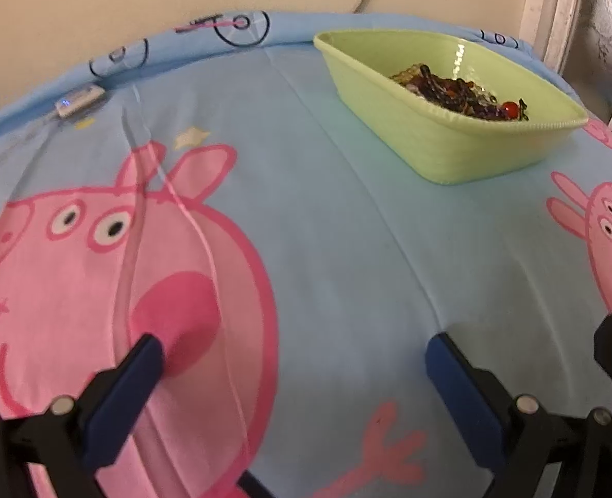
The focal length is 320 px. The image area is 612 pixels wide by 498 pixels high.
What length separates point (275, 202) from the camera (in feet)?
0.534

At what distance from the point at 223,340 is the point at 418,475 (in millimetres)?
89

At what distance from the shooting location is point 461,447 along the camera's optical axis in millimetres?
89

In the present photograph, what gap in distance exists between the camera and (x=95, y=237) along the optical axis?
150mm

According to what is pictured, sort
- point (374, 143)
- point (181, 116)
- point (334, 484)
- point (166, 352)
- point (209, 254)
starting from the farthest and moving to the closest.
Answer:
point (181, 116) > point (374, 143) > point (209, 254) > point (166, 352) > point (334, 484)

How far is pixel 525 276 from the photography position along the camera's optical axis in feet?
0.437

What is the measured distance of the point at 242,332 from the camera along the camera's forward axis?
0.389ft

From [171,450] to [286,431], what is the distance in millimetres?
43

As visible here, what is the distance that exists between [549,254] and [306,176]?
14.8cm

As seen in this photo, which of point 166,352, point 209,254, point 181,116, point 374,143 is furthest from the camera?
point 181,116

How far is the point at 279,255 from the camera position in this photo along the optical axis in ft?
0.464

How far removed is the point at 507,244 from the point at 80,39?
19.35 inches

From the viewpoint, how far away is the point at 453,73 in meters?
0.255

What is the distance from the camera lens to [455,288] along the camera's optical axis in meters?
0.130

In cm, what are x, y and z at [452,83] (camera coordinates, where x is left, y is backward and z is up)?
(-12.2, -21.9, 13.7)

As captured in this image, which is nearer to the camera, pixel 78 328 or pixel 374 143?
pixel 78 328

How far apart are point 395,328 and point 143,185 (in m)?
0.162

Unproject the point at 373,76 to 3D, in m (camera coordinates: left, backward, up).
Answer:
(-0.036, -0.146, 0.090)

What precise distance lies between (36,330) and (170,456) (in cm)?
9.7

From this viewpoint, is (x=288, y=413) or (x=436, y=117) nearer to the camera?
(x=288, y=413)

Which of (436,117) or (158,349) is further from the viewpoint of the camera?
(436,117)

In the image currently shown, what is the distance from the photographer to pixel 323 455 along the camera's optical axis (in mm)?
90

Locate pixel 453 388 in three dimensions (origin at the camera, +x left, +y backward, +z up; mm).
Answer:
(-48, -87, -44)
